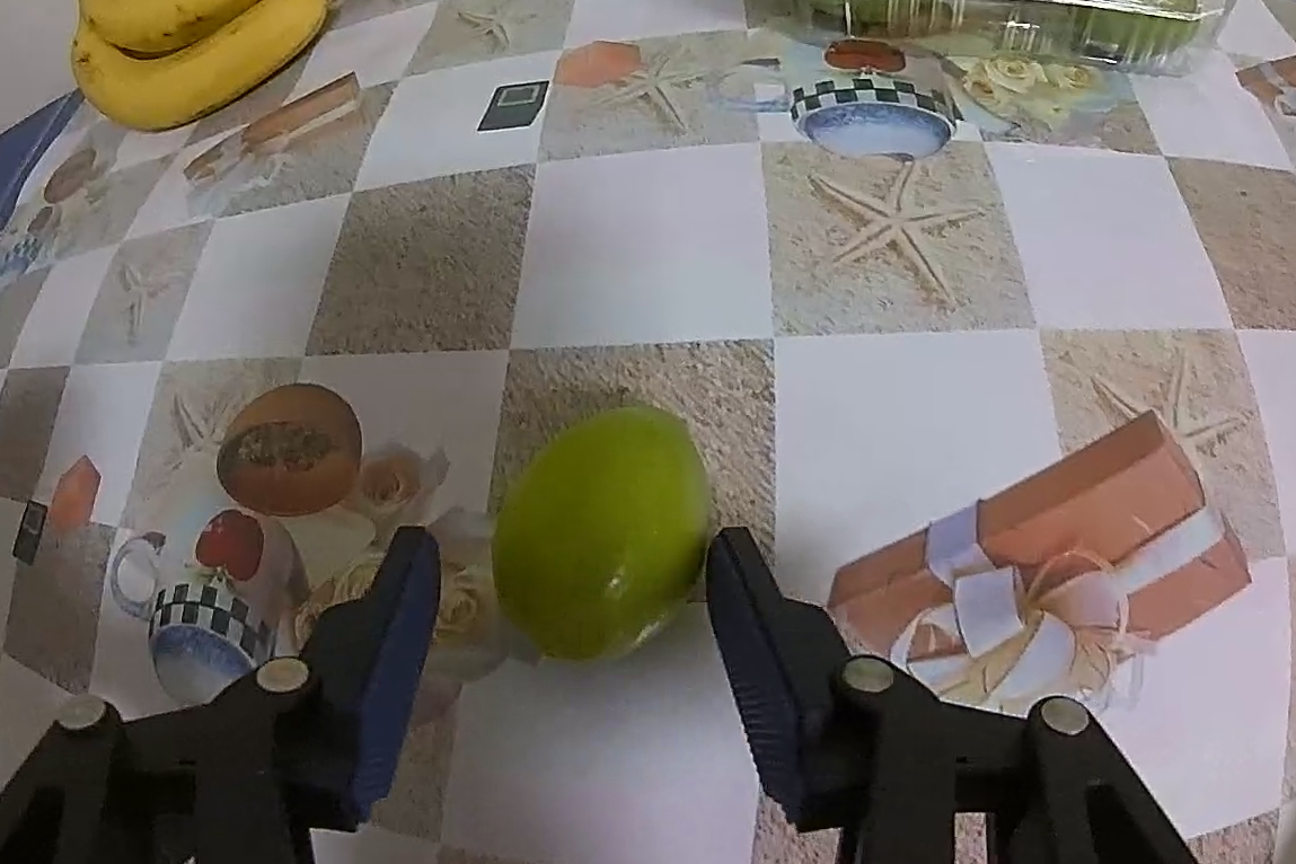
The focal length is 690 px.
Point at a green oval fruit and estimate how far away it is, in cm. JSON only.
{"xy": [597, 535], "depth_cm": 11.5}
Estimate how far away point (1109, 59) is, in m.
0.16
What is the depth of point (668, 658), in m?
0.13
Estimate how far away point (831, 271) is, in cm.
16.1
